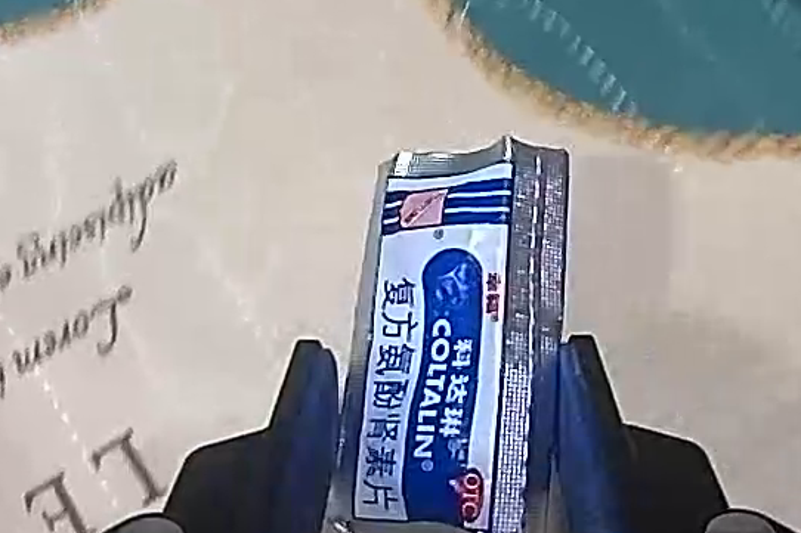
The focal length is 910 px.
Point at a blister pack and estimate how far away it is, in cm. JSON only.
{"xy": [458, 353], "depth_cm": 11.8}
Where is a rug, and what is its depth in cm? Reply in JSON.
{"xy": [104, 132], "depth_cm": 16.5}
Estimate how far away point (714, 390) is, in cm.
14.5
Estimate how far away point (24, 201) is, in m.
0.160
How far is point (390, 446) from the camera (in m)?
0.115
